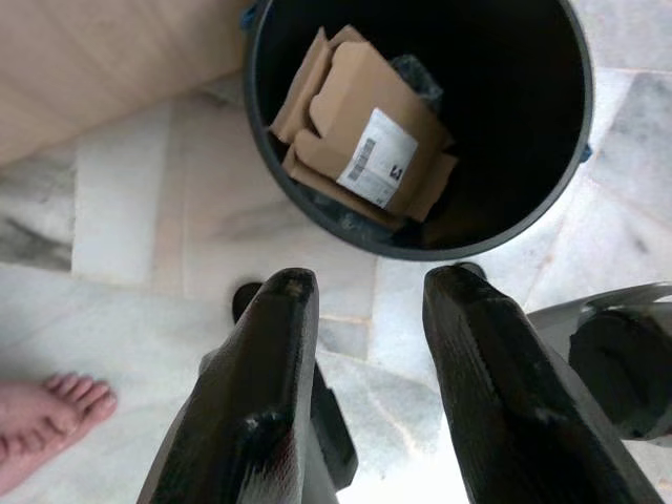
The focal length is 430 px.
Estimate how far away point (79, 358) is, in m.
0.582
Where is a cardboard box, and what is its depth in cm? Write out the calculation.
Position in the image: (358, 128)
Endpoints: (334, 198), (398, 76)
Span in pixels = √((398 - 334)² + (198 - 76)²) = 138 px
Physical span ≈ 15.1 cm
Distance from the camera = focal length × physical span / span in pixels = 430 × 15.1 / 138 = 47.1 cm
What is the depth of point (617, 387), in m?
0.276
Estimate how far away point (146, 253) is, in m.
0.598
